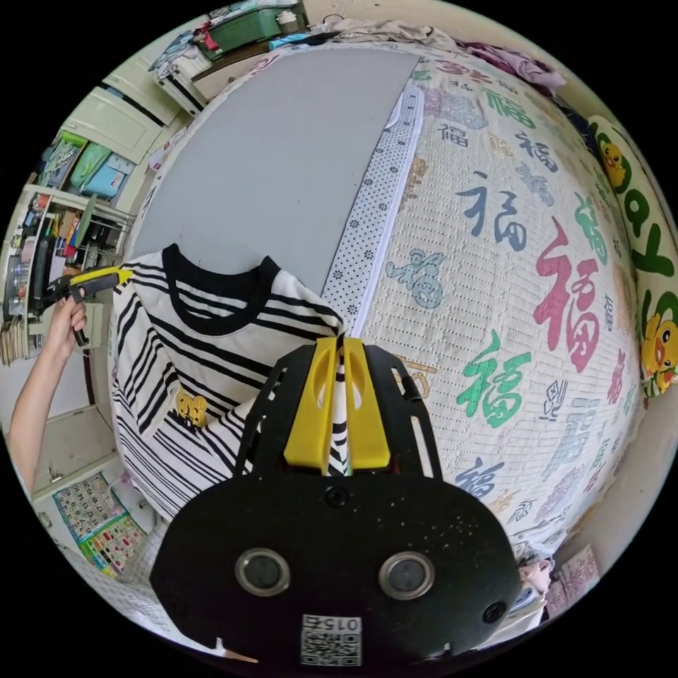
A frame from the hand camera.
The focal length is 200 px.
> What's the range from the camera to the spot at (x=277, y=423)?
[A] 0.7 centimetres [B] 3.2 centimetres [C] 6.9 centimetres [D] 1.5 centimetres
C
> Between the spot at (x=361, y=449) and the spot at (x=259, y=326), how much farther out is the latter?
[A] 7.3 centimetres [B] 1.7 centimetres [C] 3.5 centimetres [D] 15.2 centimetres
D
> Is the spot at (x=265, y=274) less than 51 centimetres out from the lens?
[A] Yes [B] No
A
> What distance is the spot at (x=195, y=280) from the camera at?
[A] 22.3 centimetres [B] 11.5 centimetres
A
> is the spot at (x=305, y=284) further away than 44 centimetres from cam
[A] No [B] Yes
A
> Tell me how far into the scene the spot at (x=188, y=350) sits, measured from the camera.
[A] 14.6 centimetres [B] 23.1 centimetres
B
